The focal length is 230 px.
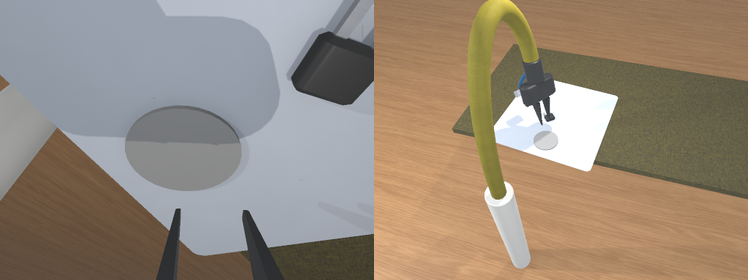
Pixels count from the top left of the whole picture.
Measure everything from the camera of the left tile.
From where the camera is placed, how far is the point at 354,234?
0.253 m

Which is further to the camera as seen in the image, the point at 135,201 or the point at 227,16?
the point at 135,201

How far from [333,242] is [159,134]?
25.5 cm

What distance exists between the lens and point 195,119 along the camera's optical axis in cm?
15.5

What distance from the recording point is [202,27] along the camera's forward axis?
0.120 meters

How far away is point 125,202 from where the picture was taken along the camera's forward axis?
4.668ft

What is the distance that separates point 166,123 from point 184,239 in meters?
0.189

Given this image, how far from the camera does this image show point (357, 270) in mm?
323

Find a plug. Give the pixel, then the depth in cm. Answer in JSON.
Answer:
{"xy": [337, 62], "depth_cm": 11.2}

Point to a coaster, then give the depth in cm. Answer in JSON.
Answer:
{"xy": [183, 148], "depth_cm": 17.4}

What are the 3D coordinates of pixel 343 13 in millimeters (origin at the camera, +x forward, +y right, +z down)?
(111, 76, -62)

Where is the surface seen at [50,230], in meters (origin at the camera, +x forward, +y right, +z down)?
(1.755, -1.053, 0.697)

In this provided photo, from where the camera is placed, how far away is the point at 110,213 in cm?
152.6

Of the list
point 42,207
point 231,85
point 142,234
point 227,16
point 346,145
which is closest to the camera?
point 227,16

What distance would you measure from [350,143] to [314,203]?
8.0 centimetres

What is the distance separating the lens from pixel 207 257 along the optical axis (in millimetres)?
1925

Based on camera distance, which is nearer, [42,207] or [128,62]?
[128,62]

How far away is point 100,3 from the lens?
4.52 inches

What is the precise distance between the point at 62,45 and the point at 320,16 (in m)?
0.139
